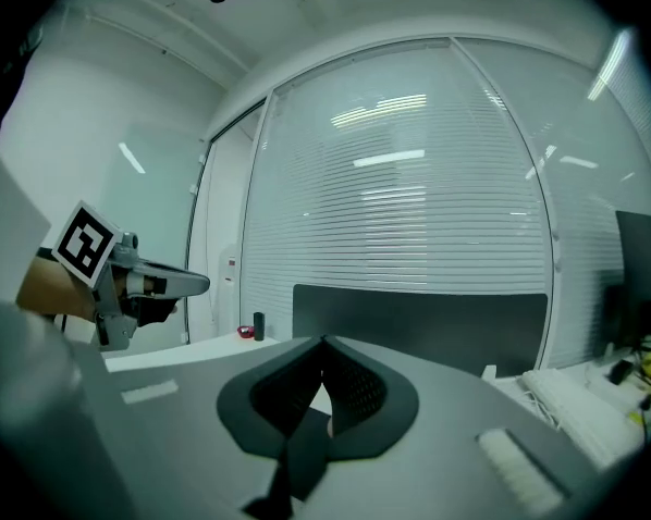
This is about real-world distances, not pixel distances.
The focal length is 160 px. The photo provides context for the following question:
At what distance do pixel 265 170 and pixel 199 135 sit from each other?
1309 mm

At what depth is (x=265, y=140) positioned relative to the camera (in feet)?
2.665

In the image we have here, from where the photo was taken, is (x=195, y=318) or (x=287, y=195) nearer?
(x=287, y=195)

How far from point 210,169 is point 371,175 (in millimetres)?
2014

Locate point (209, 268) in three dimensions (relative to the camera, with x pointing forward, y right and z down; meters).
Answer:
(1.683, -1.348, 0.100)

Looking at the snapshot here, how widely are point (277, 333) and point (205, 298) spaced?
1526 millimetres

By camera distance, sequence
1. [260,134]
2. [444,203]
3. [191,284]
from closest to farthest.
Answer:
[191,284]
[444,203]
[260,134]

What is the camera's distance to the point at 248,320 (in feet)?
2.460

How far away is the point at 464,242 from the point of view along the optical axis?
380mm

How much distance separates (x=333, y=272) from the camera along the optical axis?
21.89 inches

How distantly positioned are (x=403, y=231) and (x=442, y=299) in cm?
22.1

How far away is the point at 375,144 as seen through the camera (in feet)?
1.689

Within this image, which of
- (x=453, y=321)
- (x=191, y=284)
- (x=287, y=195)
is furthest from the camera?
(x=287, y=195)

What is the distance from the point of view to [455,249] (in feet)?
1.283

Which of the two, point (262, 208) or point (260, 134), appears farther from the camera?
point (260, 134)

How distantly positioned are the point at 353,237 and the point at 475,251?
1.201ft

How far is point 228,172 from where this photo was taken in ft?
5.908

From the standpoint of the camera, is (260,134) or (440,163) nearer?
(440,163)

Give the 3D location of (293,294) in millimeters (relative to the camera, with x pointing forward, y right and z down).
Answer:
(584, -116, 125)

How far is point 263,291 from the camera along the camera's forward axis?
2.322 feet

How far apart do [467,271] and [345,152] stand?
1.891 ft

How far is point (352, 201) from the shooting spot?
0.543 metres

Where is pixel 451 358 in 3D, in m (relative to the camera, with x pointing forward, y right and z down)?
(0.344, 0.337, 0.265)
